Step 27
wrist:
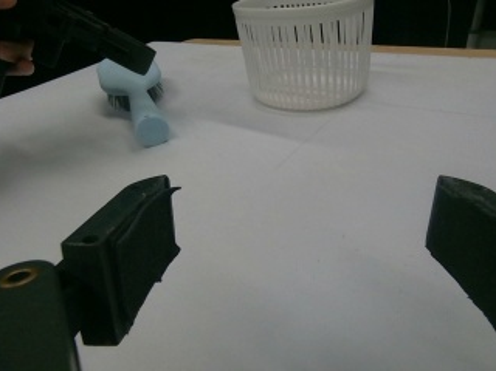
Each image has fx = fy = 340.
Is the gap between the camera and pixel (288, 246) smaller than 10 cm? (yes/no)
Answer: No.
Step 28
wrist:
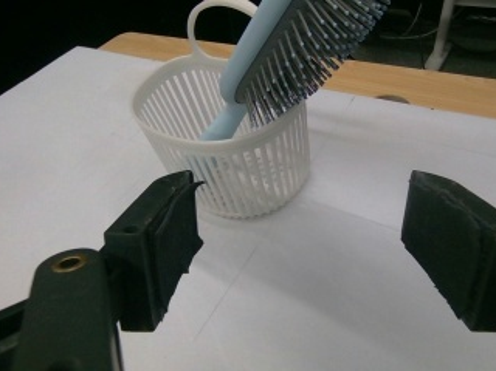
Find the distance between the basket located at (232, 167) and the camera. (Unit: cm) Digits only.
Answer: 22.5
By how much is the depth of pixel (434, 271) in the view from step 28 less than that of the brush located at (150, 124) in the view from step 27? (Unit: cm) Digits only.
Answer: 22.7
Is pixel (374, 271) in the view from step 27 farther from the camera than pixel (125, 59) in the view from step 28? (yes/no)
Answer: No.
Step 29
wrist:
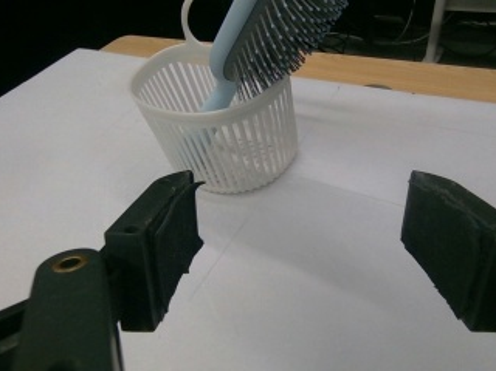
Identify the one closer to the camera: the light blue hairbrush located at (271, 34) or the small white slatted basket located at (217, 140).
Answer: light blue hairbrush
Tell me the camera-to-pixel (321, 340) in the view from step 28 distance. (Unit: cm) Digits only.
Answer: 20.6
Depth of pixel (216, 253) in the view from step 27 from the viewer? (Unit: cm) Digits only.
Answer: 19.7
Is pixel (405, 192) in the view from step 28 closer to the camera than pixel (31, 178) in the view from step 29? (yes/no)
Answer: Yes.
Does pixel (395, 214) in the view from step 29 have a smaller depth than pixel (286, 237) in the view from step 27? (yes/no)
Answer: No.
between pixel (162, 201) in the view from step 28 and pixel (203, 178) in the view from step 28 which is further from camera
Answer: pixel (203, 178) in the view from step 28
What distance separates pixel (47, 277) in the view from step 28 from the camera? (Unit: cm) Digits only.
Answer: 6.5
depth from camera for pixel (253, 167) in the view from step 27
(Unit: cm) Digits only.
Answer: 26.3
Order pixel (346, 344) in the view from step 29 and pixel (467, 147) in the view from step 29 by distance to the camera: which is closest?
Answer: pixel (346, 344) in the view from step 29
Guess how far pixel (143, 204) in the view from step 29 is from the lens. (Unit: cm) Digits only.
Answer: 8.2
